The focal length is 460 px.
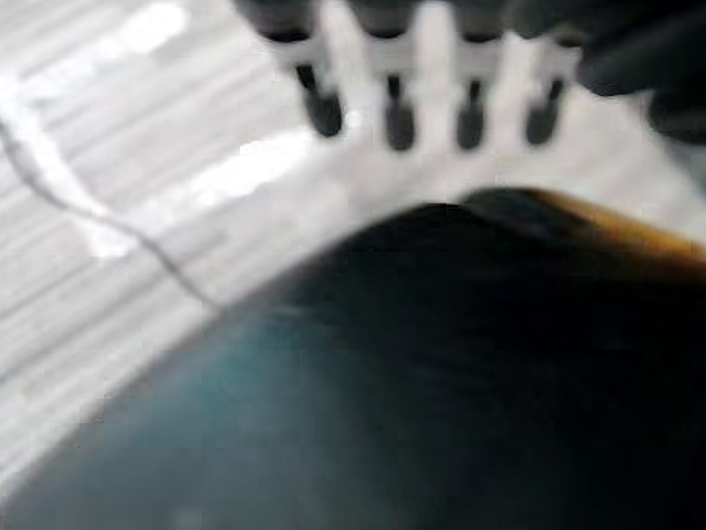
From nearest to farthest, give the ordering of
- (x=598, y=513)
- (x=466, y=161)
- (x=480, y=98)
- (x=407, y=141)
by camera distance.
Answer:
(x=598, y=513)
(x=480, y=98)
(x=407, y=141)
(x=466, y=161)

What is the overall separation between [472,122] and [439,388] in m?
0.116

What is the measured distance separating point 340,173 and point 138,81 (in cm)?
32.6

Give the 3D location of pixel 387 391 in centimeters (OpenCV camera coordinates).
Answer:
(0.7, 2.4, 8.8)

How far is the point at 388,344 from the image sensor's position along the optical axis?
0.093 metres

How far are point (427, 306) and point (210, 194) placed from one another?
2.018 ft

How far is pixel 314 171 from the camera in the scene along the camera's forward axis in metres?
0.656

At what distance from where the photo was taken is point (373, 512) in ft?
0.338

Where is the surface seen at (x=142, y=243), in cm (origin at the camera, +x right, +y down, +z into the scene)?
(-27.5, -3.0, 65.9)

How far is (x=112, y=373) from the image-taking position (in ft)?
2.065

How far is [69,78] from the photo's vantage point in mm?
717

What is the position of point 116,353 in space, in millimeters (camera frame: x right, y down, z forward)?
(-291, 109, 634)

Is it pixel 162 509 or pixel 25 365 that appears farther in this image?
pixel 25 365

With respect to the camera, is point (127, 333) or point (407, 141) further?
point (127, 333)

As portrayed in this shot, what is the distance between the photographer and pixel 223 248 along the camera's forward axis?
0.648 metres

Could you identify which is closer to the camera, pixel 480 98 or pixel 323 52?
pixel 323 52

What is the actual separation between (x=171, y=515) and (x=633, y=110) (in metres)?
0.728

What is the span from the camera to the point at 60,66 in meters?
0.723

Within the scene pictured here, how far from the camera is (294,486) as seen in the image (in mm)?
114

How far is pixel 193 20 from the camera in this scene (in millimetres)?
720

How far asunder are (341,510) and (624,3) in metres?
0.110

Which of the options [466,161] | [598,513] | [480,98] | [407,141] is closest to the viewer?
[598,513]

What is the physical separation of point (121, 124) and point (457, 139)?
65.0 centimetres
